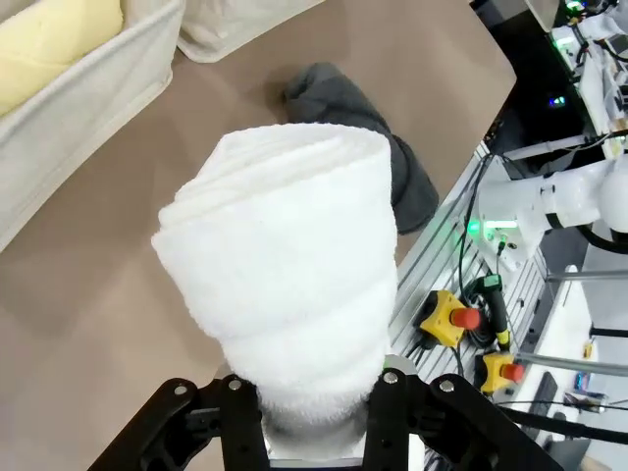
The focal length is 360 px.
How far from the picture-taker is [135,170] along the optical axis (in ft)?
0.980

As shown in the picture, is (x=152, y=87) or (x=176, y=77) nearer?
(x=152, y=87)

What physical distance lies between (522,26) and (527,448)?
2093 millimetres

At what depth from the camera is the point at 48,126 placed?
0.176 m

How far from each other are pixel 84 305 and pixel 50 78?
0.683 ft

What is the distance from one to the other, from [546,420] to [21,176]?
710mm

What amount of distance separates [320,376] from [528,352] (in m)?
0.933

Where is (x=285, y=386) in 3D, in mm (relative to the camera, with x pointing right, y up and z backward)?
(-8, -43, -101)

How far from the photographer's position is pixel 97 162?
11.08 inches

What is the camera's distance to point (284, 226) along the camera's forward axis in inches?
3.25

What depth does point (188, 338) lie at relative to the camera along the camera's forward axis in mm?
313

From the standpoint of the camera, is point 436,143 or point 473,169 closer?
point 436,143

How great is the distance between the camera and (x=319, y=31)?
15.77 inches

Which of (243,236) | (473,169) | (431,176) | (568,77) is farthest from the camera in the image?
(568,77)

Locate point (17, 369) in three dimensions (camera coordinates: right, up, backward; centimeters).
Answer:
(-27.4, -11.9, -23.0)

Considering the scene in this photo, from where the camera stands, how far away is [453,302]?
0.595 m

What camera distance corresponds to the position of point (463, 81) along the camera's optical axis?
52.8 cm

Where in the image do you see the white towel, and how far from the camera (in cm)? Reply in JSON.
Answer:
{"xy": [289, 286], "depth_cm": 8.8}
